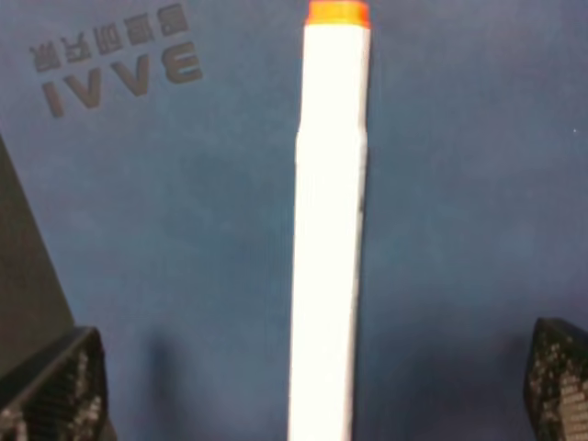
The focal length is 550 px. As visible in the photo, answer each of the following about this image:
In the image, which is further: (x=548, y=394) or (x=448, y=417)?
(x=448, y=417)

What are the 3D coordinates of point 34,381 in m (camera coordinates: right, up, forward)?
(-0.044, -0.027, 0.096)

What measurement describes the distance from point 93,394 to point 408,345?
83 millimetres

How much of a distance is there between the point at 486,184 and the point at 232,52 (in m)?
0.073

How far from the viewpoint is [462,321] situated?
0.152m

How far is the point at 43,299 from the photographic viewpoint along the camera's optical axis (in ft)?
0.574

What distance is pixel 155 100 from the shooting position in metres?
0.145

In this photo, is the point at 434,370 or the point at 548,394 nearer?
the point at 548,394

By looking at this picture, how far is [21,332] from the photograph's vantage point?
0.178 meters

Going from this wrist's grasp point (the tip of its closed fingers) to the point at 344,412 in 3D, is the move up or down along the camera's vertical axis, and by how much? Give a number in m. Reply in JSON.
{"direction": "down", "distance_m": 0.020}

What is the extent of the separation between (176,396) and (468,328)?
0.085m

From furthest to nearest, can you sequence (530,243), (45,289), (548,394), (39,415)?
(45,289) → (530,243) → (548,394) → (39,415)

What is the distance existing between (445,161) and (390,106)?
20mm

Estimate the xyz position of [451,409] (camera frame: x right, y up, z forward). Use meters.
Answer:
(0.045, -0.052, 0.158)

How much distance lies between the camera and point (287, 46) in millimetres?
139

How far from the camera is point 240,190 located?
0.148 meters

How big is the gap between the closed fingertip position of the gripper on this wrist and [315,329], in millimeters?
26

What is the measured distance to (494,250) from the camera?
0.146 m

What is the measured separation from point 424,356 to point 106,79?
11.3 centimetres

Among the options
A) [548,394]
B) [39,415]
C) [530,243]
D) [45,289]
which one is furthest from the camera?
[45,289]

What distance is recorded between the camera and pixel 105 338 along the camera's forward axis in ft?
0.528

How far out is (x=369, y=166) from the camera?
143 mm

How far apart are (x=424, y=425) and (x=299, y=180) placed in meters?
0.080

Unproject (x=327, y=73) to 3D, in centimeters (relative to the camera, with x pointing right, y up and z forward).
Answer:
(0.8, 3.6, 13.2)

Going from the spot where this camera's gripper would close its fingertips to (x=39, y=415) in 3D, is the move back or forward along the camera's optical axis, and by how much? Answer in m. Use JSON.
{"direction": "back", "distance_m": 0.022}

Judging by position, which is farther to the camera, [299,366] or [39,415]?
[299,366]

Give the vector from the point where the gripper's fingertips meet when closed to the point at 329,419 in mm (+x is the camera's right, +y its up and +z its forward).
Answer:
(6, -22, 31)
